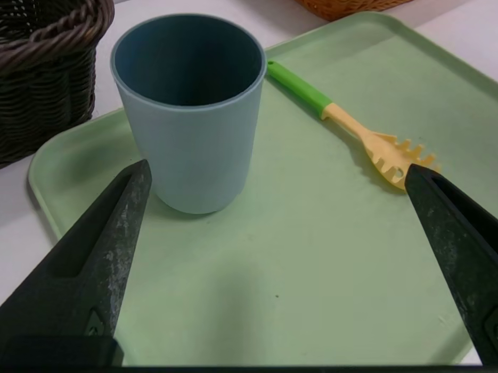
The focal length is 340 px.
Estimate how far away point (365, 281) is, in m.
0.21
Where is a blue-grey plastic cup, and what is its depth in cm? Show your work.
Position in the image: (188, 59)
Edge pixels: (172, 15), (234, 198)
Apparent size = √((234 - 172)² + (198 - 15)²) = 193 px
Physical size ≈ 10.9 cm
Distance = focal length · physical size / apparent size = 340 · 10.9 / 193 = 19.2 cm
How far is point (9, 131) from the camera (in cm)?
21.6
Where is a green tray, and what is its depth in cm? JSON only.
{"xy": [292, 280], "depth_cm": 20.9}
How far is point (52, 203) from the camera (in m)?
0.23
